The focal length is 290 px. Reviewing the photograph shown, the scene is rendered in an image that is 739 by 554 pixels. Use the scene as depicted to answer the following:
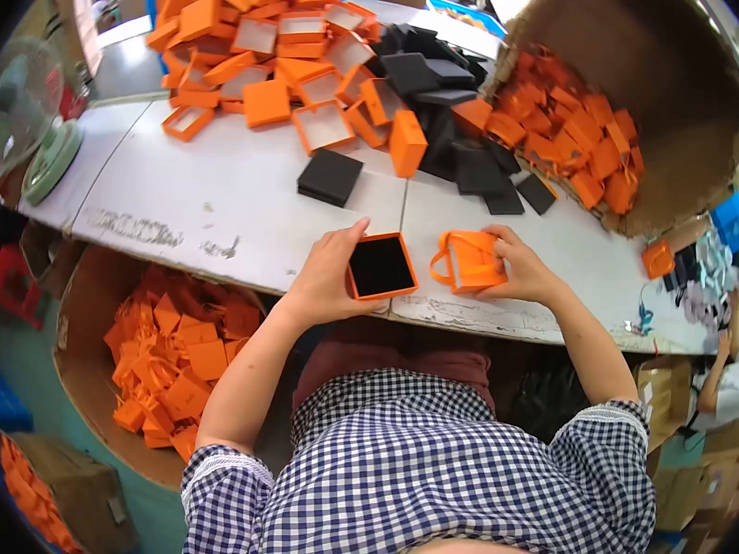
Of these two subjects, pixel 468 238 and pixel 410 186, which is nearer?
pixel 468 238

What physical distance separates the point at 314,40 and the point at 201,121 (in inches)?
11.09

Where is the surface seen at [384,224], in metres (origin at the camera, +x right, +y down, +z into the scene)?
(0.024, -0.083, 0.449)

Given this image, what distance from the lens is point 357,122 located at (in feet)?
1.481

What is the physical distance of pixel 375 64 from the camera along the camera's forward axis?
470 millimetres

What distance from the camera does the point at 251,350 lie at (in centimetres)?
31.6

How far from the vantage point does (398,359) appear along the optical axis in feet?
1.638

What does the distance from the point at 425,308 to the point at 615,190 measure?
624 mm

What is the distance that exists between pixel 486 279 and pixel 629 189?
1.777 feet

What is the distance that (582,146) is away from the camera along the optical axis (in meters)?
0.501

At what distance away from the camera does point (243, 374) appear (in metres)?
0.300

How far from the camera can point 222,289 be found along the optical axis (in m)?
0.807

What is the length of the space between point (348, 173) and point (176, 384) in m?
0.574

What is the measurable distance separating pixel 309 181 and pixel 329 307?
0.200 metres

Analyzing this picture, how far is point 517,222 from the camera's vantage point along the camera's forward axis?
502 millimetres

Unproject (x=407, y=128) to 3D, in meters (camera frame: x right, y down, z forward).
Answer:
(0.061, -0.242, 0.415)

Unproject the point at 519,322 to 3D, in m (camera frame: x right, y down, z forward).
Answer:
(0.253, 0.079, 0.430)

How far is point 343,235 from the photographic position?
35.7cm

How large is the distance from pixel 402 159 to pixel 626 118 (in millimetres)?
732
